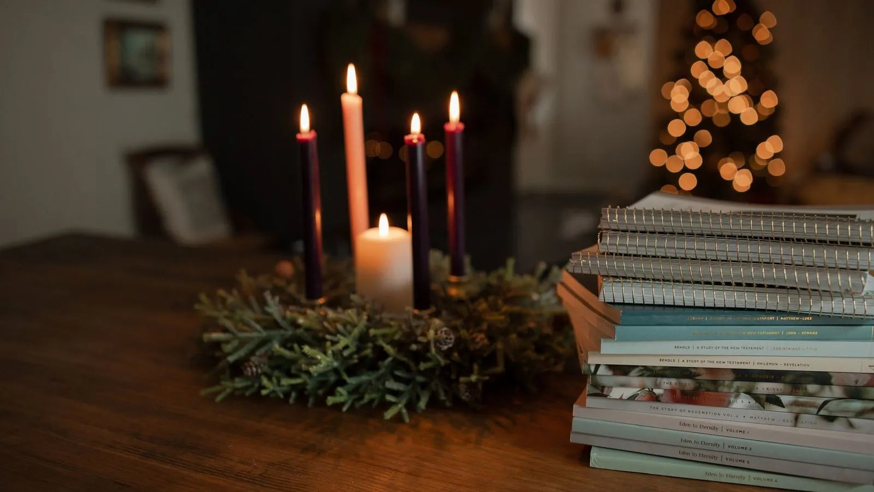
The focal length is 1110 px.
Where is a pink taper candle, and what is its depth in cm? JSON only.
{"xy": [354, 156], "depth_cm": 122.2}
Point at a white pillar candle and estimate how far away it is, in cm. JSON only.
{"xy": [384, 266], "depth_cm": 115.8}
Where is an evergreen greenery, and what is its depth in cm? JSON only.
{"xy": [385, 342], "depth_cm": 109.5}
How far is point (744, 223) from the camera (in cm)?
95.1
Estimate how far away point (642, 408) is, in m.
0.98
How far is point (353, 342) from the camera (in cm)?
108.4
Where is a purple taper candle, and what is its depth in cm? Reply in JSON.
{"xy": [311, 208], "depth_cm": 112.7}
